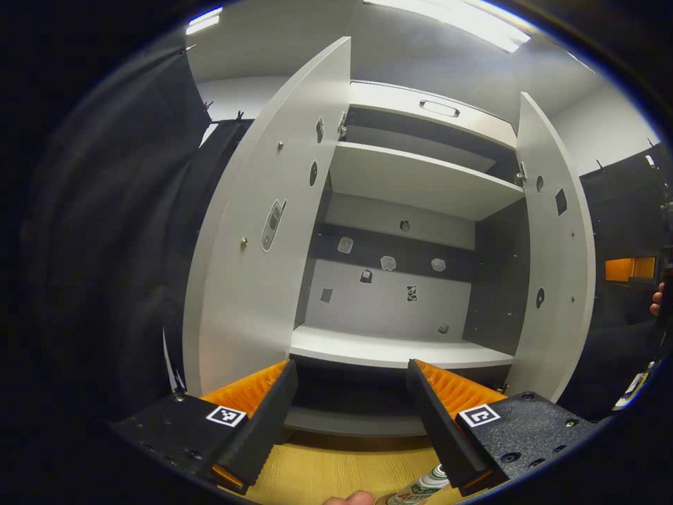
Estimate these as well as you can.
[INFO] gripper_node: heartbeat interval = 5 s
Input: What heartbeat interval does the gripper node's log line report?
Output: The log line reports a heartbeat interval of 5 s.
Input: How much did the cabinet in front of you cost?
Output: I can't tell from the photo.
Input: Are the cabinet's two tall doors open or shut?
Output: Both are open.
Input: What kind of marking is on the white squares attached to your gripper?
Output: Each white square has a black-and-white, blocky marker pattern printed on it.
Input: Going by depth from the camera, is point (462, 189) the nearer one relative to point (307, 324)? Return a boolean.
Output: true
